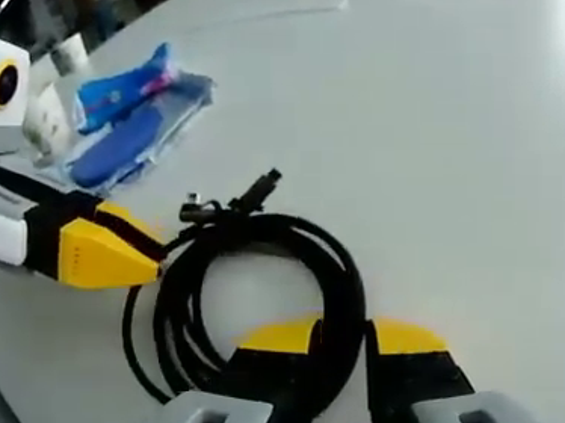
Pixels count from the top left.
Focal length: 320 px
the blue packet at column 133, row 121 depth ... 286 millimetres.
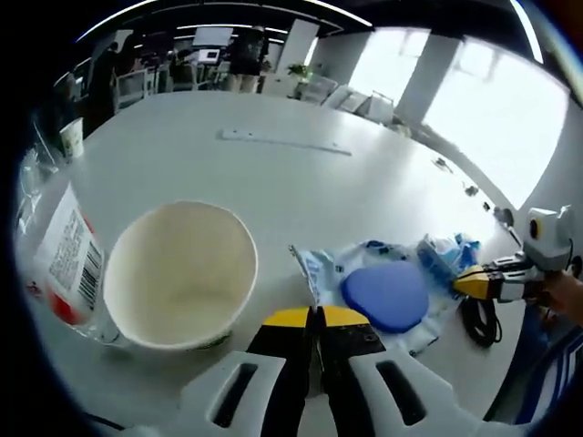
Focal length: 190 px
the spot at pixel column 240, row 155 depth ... 281 millimetres.
